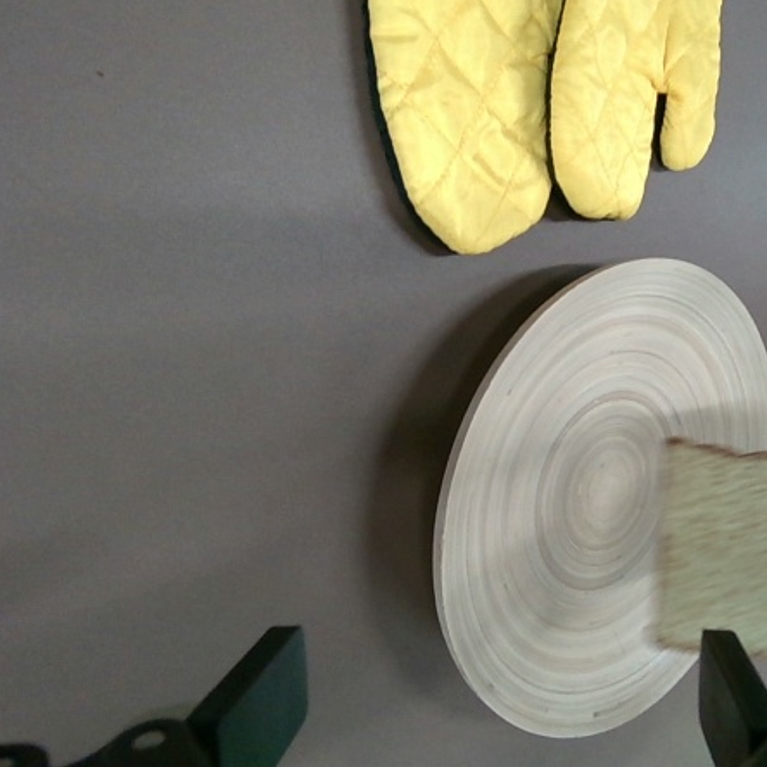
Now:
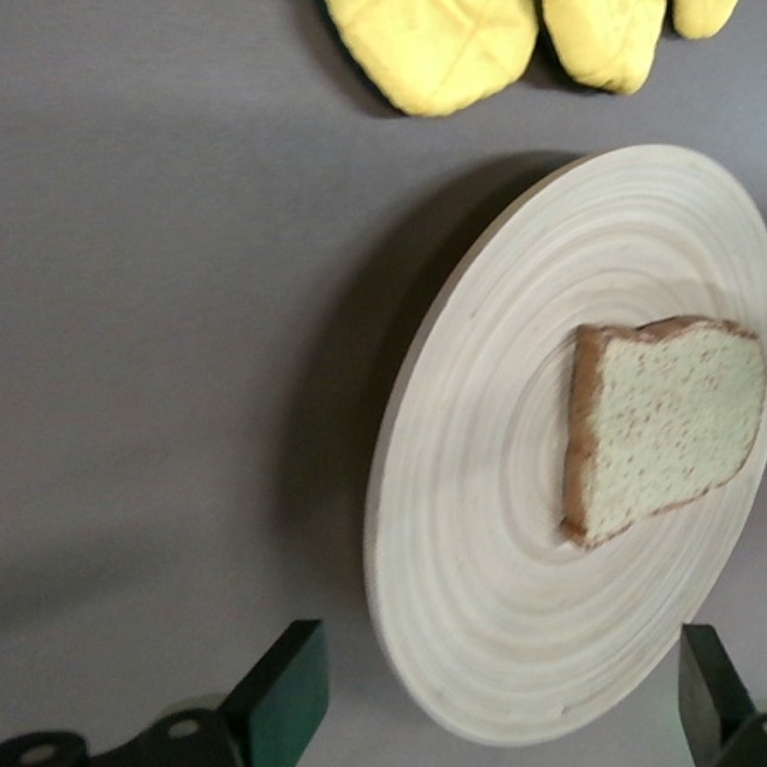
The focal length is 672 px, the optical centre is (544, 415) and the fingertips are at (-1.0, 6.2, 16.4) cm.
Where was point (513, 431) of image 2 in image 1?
[545, 479]
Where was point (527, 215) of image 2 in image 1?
[550, 315]
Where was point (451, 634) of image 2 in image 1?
[499, 641]
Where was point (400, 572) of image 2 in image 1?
[458, 586]
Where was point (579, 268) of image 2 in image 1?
[592, 352]
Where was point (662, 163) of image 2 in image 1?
[653, 270]
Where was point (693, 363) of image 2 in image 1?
[698, 422]
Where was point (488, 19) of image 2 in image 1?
[514, 185]
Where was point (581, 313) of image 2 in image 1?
[596, 386]
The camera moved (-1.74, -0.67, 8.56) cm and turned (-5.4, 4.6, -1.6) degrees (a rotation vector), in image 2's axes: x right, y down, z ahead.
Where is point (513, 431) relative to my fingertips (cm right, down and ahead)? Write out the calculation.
Match in image 1: (545, 479)
Lens distortion: small
Corrected for the turn = (545, 479) rotated by (5.4, -4.6, 1.6) degrees = (490, 415)
Disparity in x = 490 - 513 = -23 px
Pixels from centre = 490 - 544 = -54 px
Depth = (focal length * move right - pixels from centre * move ahead) / disparity = (672 * (-1.74) - (-54) * 8.56) / (-23) = (-1169.28 - (-462.24)) / (-23) = -707.04 / (-23) = 30.7 cm
Right of the camera = (x - centre x) * depth / focal length = (513 - 544) * 30.7 / 672 = -1.4 cm
Down from the camera = (y - centre y) * depth / focal length = (431 - 415) * 30.7 / 672 = 0.7 cm
Offset = (right, down, depth) - fingertips = (-1.4, 0.7, 30.7) - (-1.0, 6.2, 16.4) = (-0.4, -5.5, 14.3) cm
Would closing now pinch that exact spot? no
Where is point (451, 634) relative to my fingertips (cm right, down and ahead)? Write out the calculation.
Match in image 1: (499, 641)
Lens distortion: small
Corrected for the turn = (499, 641) rotated by (5.4, -4.6, 1.6) degrees = (441, 572)
Disparity in y = 572 - 634 = -62 px
Pixels from centre = 572 - 415 = 157 px
Depth = (focal length * move down - pixels from centre * move ahead) / disparity = (672 * (-0.67) - 157 * 8.56) / (-62) = (-450.24 - 1343.92) / (-62) = -1794.16 / (-62) = 28.9 cm
Right of the camera = (x - centre x) * depth / focal length = (451 - 544) * 28.9 / 672 = -4.0 cm
Down from the camera = (y - centre y) * depth / focal length = (634 - 415) * 28.9 / 672 = 9.4 cm
Offset = (right, down, depth) - fingertips = (-4.0, 9.4, 28.9) - (-1.0, 6.2, 16.4) = (-3.0, 3.2, 12.5) cm
Would closing now pinch that exact spot? no
